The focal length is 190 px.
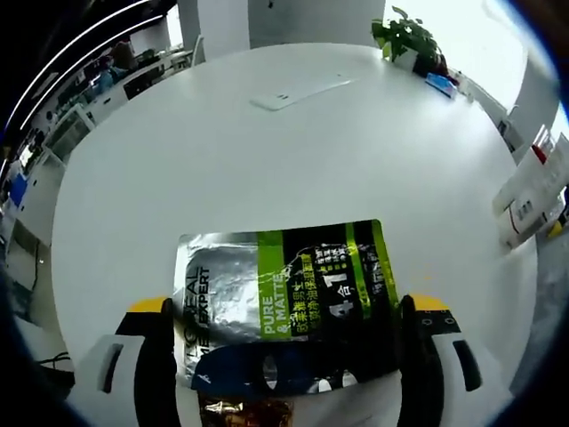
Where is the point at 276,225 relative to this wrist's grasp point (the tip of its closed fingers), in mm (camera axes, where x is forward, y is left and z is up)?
(15, 6, 42)

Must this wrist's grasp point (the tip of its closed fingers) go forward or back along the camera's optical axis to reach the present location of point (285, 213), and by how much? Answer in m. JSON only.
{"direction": "forward", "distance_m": 0.020}

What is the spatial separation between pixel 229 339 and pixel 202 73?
0.619 meters

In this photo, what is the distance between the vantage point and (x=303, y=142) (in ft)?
0.625

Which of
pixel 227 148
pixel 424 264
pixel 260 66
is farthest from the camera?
pixel 260 66

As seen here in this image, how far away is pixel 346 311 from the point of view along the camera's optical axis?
0.078 meters

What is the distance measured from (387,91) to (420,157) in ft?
0.795

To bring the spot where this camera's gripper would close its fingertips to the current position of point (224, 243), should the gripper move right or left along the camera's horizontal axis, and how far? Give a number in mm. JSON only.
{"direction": "left", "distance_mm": 34}

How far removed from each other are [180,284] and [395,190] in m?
0.187

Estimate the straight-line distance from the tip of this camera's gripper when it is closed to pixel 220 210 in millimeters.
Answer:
77

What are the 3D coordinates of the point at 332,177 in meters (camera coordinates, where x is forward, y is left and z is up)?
(0.164, -0.040, 0.033)

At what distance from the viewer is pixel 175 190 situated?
157 millimetres

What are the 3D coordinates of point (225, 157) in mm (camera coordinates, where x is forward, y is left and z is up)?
(179, 65, 58)

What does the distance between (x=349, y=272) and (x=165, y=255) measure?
13.1 centimetres

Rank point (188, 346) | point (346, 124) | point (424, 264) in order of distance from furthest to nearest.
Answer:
1. point (346, 124)
2. point (424, 264)
3. point (188, 346)

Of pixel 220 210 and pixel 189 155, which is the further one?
pixel 189 155

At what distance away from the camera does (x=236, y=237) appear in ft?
0.345

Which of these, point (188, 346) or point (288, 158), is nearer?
point (188, 346)

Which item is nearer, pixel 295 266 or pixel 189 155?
pixel 295 266

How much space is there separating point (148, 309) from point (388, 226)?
6.71 inches

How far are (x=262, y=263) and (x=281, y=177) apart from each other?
9.0 cm

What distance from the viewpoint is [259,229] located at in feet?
0.450

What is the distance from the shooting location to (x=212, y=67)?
1.422 feet

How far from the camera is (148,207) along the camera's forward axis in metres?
0.147

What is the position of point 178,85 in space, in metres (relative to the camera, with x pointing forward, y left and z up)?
(0.355, 0.297, 0.344)

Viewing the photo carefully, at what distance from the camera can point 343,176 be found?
6.51 inches

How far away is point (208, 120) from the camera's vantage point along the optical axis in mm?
224
